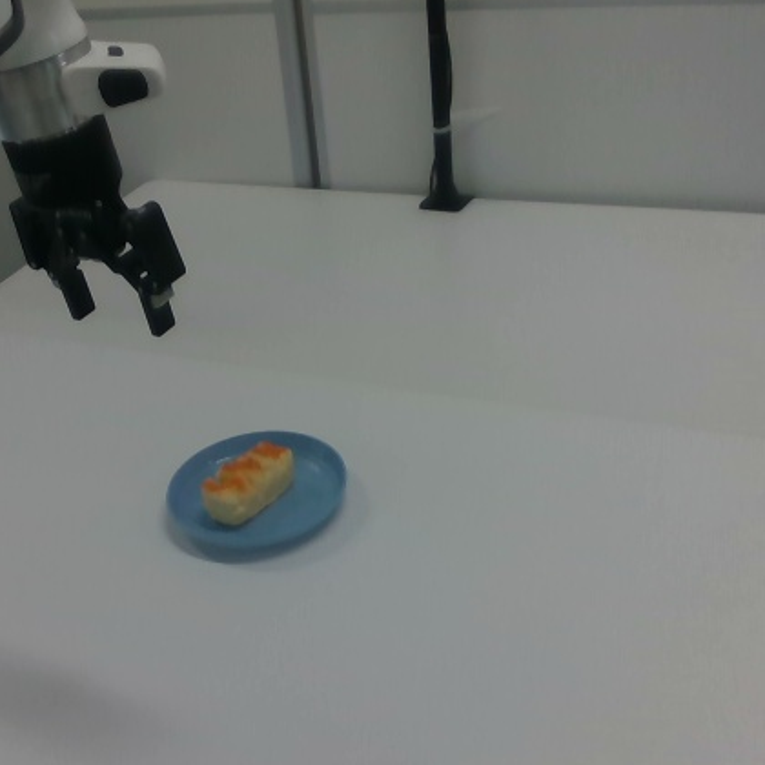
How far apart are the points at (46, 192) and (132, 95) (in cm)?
9.1
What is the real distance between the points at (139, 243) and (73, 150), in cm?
7.7
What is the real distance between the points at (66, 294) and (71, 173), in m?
0.136
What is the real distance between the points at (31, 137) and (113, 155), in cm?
6.1
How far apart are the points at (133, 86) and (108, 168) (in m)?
0.065
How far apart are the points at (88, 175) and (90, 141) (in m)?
0.024
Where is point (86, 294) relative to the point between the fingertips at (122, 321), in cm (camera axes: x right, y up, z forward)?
-3.3, 2.4, 2.2
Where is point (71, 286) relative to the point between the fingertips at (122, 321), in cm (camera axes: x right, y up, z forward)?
-4.2, 2.9, 0.8
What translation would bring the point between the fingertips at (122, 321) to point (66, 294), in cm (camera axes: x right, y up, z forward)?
-4.6, 2.2, 0.6
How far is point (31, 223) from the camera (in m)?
0.858
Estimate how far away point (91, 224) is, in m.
0.811
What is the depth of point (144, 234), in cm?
78.5
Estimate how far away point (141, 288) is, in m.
0.818
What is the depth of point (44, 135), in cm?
76.3
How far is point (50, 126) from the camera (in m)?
0.746
